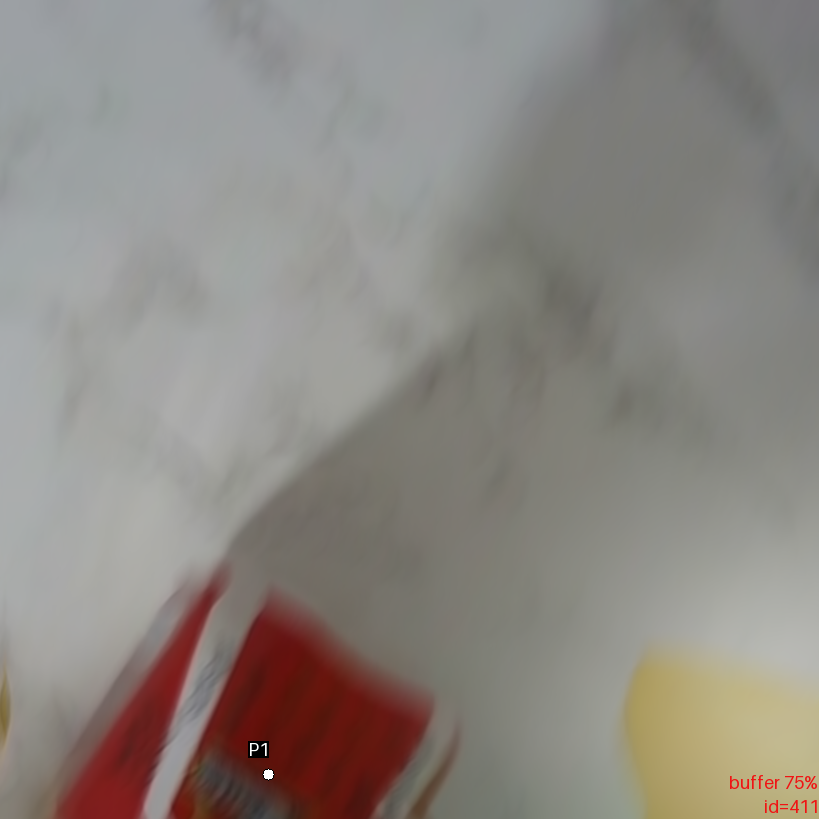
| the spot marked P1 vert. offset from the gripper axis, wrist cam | 3 cm down |
